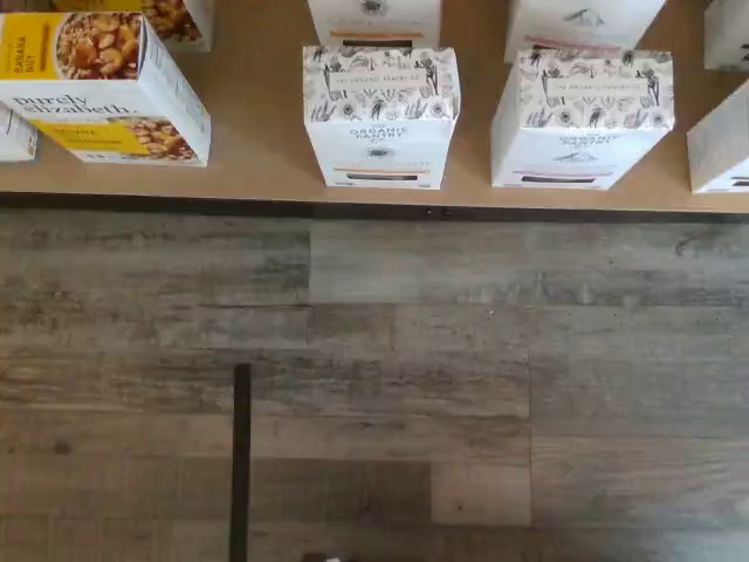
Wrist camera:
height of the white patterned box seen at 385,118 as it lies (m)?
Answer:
I'd say 0.191 metres.
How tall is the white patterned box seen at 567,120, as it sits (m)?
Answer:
Its top is 0.187 metres up.
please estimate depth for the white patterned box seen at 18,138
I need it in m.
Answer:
Somewhere near 0.714 metres.
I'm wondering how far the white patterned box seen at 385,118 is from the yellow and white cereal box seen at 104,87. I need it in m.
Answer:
The distance is about 0.223 metres.
